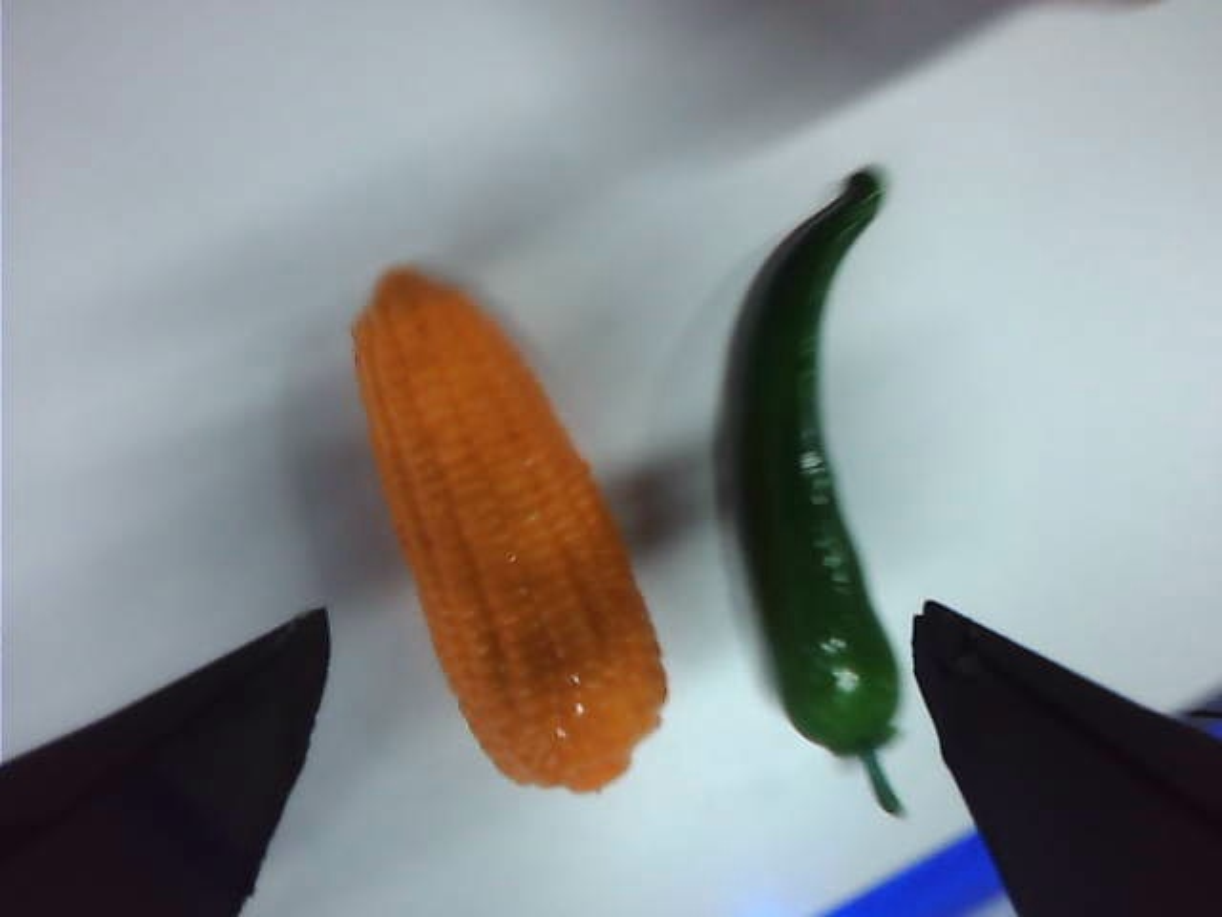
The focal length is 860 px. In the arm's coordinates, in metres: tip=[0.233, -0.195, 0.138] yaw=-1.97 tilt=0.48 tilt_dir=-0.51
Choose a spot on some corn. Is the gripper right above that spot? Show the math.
Corn: pixel (510, 535)
Going straight down, the gripper lands at: (611, 614)
Error right in the image: about -0.021 m
Error up in the image: about 0.017 m
Image right, in the arm's axes = (cos(yaw), sin(yaw)) = (cos(-1.97), sin(-1.97)) = (-0.389, -0.921)
Image up, in the arm's axes = (-sin(yaw), cos(yaw)) = (0.921, -0.389)
Move = error right * image right + error up * image up = -0.021 * (-0.389, -0.921) + 0.017 * (0.921, -0.389) = (0.024, 0.013) m
Target = tip + move = (0.233, -0.195) + (0.024, 0.013) = (0.257, -0.182) m
Length of the move = sqrt(0.024^2 + 0.013^2) = 0.027 m
Lined up (within 0.02 m)? 0.027 >= 0.02, so no
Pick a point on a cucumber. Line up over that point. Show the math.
Cucumber: pixel (804, 495)
Going straight down, the gripper lands at: (611, 614)
Error right in the image: about 0.051 m
Error up in the image: about 0.028 m
Image right, in the arm's axes = (cos(yaw), sin(yaw)) = (cos(-1.97), sin(-1.97)) = (-0.389, -0.921)
Image up, in the arm's axes = (-sin(yaw), cos(yaw)) = (0.921, -0.389)
Move = error right * image right + error up * image up = 0.051 * (-0.389, -0.921) + 0.028 * (0.921, -0.389) = (0.006, -0.058) m
Target = tip + move = (0.233, -0.195) + (0.006, -0.058) = (0.239, -0.253) m
Length of the move = sqrt(0.006^2 + (-0.058)^2) = 0.058 m
Lined up before moving (within 0.02 m)? 0.058 >= 0.02, so no
